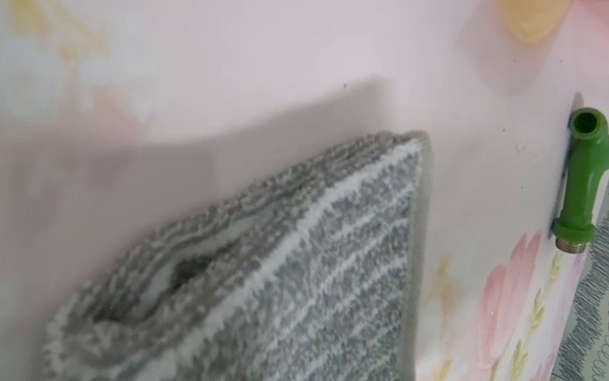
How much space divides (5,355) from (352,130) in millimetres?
109

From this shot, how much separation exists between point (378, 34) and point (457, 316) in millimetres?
179

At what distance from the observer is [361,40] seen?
0.141 metres

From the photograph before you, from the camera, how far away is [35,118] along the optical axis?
0.077m

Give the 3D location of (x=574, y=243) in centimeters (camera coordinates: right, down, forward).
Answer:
(20.1, 3.8, 36.7)

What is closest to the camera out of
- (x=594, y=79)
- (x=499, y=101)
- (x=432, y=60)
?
(x=432, y=60)

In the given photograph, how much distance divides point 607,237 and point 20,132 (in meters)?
0.648

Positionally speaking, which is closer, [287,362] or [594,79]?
[287,362]

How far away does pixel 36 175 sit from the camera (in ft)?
0.262

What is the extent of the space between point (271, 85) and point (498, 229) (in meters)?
0.213

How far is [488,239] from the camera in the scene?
0.275 metres

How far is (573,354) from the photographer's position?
0.607 meters

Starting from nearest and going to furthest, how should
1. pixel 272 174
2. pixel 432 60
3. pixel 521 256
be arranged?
pixel 272 174 → pixel 432 60 → pixel 521 256

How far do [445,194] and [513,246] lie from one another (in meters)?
0.128

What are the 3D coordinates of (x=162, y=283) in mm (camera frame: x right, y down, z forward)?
(-34, 20, 103)

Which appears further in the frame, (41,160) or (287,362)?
(287,362)

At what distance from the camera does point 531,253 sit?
1.156 ft

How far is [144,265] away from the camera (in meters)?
0.098

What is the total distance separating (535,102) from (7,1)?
273mm

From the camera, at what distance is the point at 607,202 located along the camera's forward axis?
0.577 m

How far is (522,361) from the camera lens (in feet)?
1.399

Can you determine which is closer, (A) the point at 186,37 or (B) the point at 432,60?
(A) the point at 186,37

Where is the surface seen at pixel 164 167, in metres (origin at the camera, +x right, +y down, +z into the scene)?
(-0.032, -0.005, 0.100)
